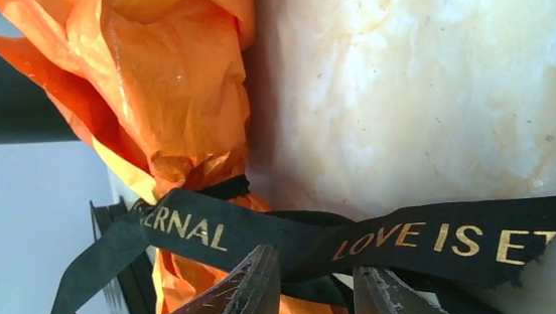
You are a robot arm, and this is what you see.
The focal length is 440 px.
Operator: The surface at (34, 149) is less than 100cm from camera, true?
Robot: Yes.
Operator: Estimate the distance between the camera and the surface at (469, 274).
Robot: Around 10.5cm.
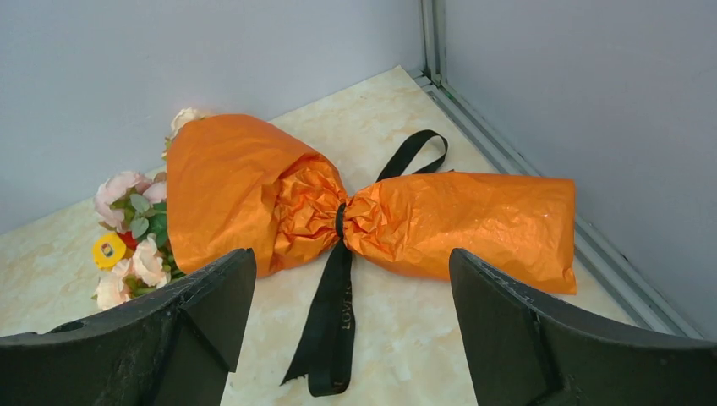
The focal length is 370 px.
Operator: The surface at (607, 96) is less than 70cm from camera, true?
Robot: Yes.
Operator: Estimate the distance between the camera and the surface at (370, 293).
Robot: Around 40.0cm.
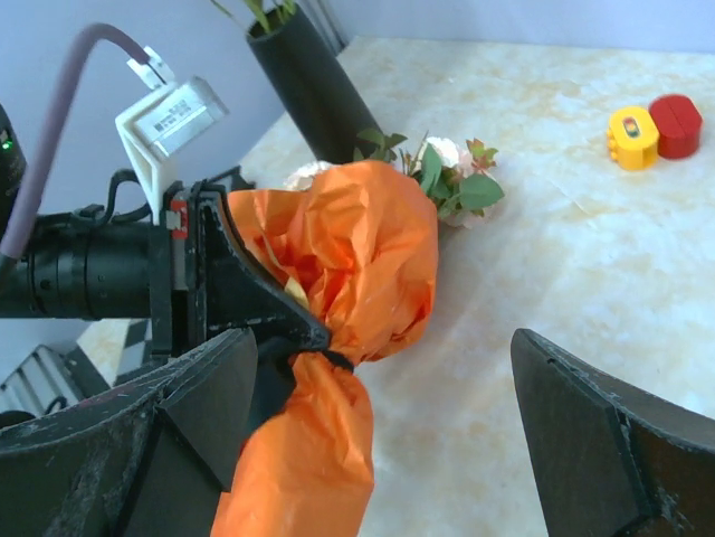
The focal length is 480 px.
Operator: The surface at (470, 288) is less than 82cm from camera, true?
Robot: Yes.
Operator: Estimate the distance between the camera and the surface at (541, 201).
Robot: Around 50.3cm.
